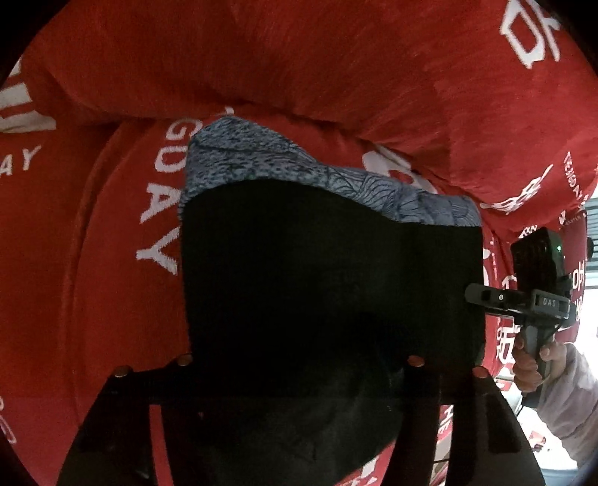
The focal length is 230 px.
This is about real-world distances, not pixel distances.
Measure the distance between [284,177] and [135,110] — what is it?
0.506 ft

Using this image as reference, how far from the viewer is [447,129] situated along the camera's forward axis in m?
0.176

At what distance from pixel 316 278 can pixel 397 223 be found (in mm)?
80

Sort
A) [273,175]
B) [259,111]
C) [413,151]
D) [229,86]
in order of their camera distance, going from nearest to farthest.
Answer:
[273,175] < [229,86] < [259,111] < [413,151]

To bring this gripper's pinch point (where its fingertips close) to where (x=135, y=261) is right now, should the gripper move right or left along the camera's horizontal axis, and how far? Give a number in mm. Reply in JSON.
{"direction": "left", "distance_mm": 121}

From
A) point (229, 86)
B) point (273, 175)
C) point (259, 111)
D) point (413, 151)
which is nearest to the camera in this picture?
point (273, 175)

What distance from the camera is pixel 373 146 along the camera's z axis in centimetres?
26.0

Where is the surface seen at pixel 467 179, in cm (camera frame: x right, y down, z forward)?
(24.5, -11.1, 26.4)

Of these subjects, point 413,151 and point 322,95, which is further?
point 413,151

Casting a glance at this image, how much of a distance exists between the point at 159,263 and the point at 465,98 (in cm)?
28.8

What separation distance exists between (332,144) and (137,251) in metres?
0.213

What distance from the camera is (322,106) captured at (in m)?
0.180

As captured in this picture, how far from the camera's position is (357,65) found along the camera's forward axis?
0.407 feet

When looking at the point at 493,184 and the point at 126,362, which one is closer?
the point at 126,362

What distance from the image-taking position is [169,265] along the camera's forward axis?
0.146 meters

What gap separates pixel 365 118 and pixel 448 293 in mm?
179

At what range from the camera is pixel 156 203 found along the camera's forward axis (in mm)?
150

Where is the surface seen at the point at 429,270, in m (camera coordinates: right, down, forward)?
(0.102, 0.012, 0.164)

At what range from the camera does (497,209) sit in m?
0.370

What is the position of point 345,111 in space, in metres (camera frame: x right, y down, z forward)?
(0.042, -0.134, 0.185)

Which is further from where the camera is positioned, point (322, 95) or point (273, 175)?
point (322, 95)

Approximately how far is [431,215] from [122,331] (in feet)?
0.862

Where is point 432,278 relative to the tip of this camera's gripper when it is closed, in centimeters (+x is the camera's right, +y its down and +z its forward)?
(10.5, -1.5, 3.2)

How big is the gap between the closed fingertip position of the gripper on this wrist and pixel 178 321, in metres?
0.088

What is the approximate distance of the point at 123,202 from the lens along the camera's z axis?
14.0 centimetres

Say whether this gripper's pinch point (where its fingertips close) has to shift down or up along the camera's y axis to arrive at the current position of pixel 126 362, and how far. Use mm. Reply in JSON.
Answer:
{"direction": "down", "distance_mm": 45}

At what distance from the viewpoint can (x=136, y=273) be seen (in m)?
0.137
